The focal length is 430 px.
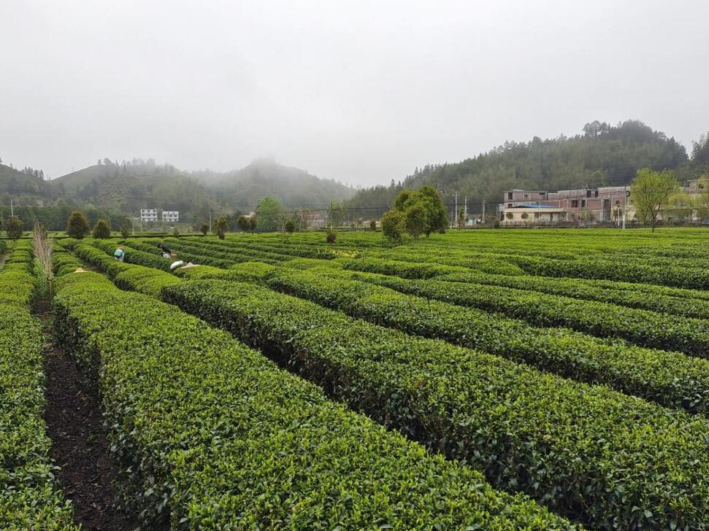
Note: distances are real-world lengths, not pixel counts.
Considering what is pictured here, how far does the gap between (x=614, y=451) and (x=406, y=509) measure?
6.31 ft

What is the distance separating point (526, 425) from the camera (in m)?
3.90

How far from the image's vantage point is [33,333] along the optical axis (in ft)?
24.2

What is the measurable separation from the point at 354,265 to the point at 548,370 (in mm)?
12554

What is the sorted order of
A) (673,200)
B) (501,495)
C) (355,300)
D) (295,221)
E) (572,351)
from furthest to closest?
1. (295,221)
2. (673,200)
3. (355,300)
4. (572,351)
5. (501,495)

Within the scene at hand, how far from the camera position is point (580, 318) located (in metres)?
8.12

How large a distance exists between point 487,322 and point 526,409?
352cm

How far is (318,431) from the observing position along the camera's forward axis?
384cm

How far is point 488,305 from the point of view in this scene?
987 cm

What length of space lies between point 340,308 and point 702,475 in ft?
25.1

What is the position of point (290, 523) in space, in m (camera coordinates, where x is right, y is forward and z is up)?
(-0.40, 2.73, -1.65)

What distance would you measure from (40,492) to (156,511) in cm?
85

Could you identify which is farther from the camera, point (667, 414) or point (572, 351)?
point (572, 351)

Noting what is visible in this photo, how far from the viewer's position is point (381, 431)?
12.9ft

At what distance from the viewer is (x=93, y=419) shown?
6.65 m

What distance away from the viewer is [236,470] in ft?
10.7

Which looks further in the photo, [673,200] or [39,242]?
[673,200]

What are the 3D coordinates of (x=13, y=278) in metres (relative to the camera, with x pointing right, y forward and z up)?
(-11.15, 14.29, -0.46)

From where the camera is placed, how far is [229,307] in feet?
30.1

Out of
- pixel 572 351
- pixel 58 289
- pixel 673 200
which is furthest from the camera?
pixel 673 200

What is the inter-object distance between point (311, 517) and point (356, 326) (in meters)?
4.50

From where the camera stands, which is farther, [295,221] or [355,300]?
[295,221]

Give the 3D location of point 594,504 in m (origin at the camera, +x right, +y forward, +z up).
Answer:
(1.91, 3.37, -1.90)
